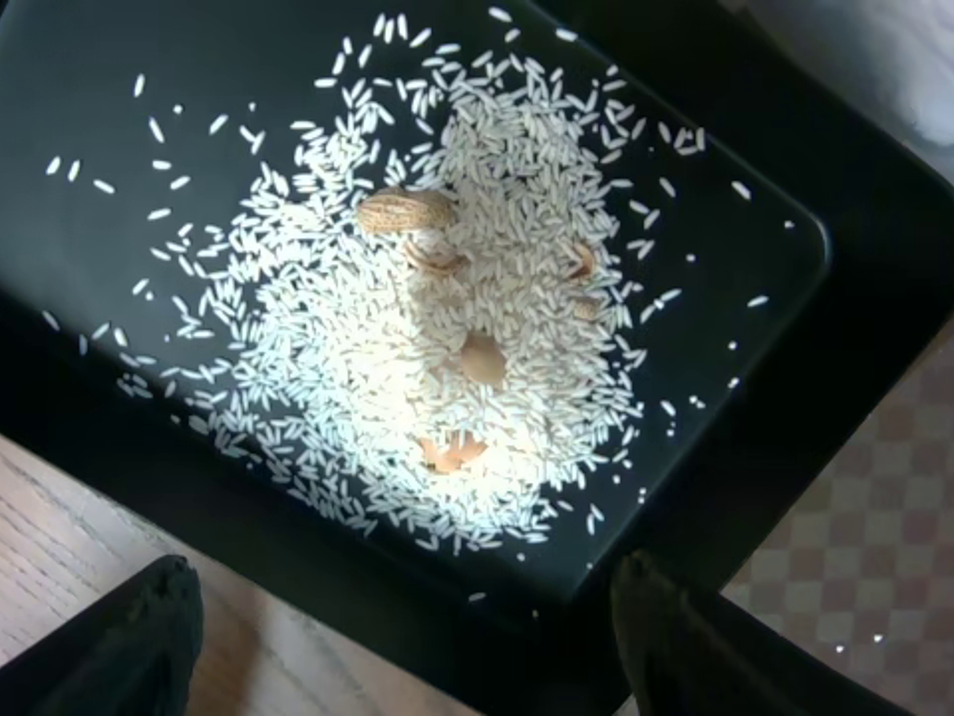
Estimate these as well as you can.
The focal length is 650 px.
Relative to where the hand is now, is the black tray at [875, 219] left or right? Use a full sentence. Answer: To reach the black tray at [875, 219], the hand has to go right.
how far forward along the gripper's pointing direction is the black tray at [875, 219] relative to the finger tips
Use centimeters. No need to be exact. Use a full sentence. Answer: Along where the gripper points, the separation between its tips and the black tray at [875, 219] is 11cm.
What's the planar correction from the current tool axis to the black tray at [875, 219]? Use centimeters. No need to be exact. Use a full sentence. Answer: The alignment correction needed for the black tray at [875, 219] in the gripper frame is 13cm to the right and 3cm up.
